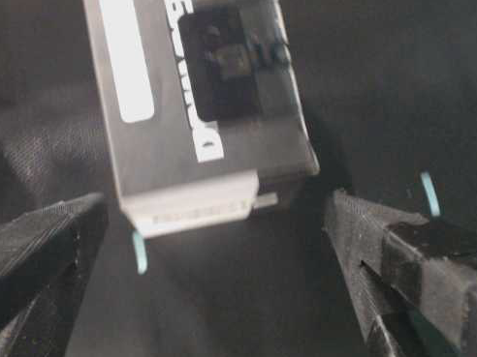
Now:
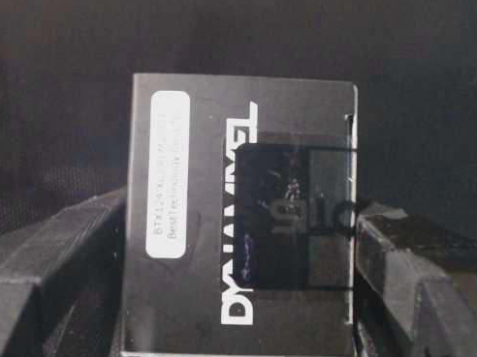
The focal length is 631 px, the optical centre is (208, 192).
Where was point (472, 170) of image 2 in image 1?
[415, 66]
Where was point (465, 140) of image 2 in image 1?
[407, 41]
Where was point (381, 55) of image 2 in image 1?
out of view
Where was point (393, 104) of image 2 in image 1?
[339, 16]
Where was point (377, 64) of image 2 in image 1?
out of view
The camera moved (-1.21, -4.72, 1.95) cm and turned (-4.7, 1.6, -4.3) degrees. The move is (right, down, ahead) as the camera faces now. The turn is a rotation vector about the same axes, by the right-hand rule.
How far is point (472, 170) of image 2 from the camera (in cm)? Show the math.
Same point in image 1: (415, 66)
Lens distortion: small
Without the rotation = (415, 66) rotated by (4.7, -1.6, 4.3) degrees = (410, 28)
Parallax in y = 28 - 170 = -142 px
Pixels from centre = 28 - 192 = -164 px
Depth = (focal length * move down - pixels from centre * move ahead) / parallax = (631 * (-4.72) - (-164) * 1.95) / (-142) = (-2978.32 - (-319.8)) / (-142) = -2658.52 / (-142) = 18.7 cm
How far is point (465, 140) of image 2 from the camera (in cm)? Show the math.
Same point in image 1: (407, 41)
Lens distortion: small
Without the rotation = (407, 41) rotated by (4.7, -1.6, 4.3) degrees = (405, 2)
Parallax in y = 2 - 140 = -138 px
Pixels from centre = 2 - 192 = -190 px
Depth = (focal length * move down - pixels from centre * move ahead) / parallax = (631 * (-4.72) - (-190) * 1.95) / (-138) = (-2978.32 - (-370.5)) / (-138) = -2607.82 / (-138) = 18.9 cm
